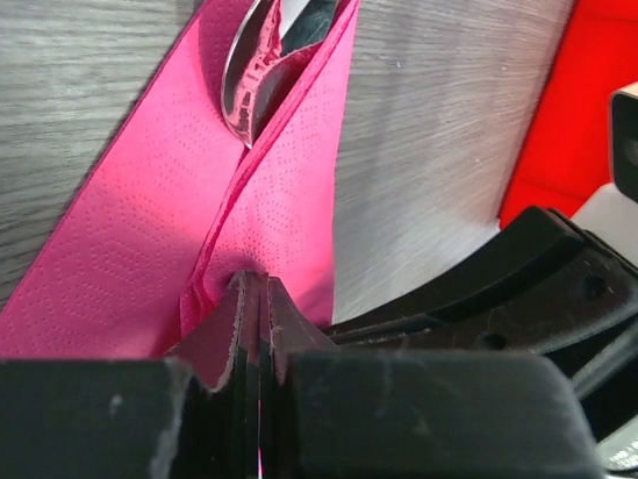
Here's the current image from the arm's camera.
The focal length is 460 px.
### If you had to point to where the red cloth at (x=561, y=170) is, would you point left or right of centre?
right

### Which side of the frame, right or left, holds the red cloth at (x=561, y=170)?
right

